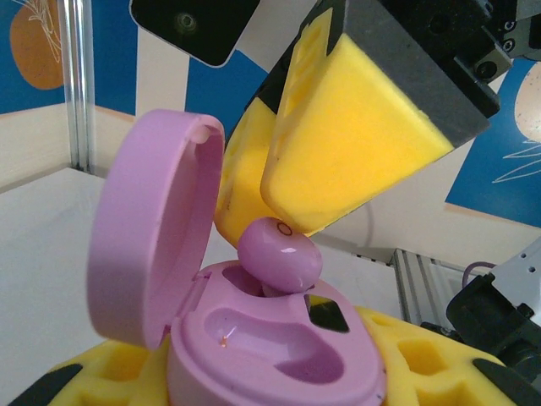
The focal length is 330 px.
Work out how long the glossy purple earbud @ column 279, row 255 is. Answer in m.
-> 0.020 metres
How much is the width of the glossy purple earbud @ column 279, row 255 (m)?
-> 0.014 metres
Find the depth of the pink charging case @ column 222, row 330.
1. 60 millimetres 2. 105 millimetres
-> 1
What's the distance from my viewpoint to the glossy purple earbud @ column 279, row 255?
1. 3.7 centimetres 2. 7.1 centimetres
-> 2
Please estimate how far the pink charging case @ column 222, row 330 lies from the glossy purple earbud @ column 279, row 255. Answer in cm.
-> 1.9 centimetres
